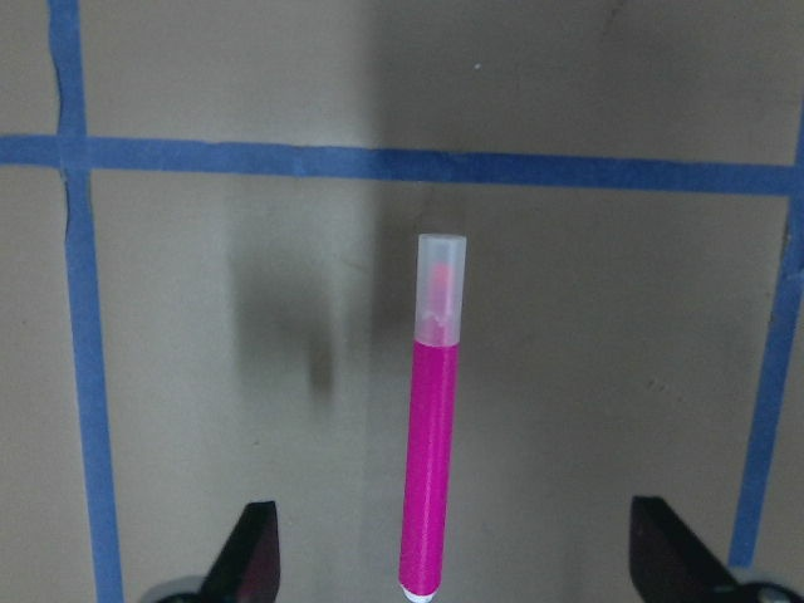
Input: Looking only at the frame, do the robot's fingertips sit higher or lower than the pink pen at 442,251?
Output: lower
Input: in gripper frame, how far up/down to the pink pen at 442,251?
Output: up 7.1 cm
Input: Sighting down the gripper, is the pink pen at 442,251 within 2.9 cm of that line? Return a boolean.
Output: false
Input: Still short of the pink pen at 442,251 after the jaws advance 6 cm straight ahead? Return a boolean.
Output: false
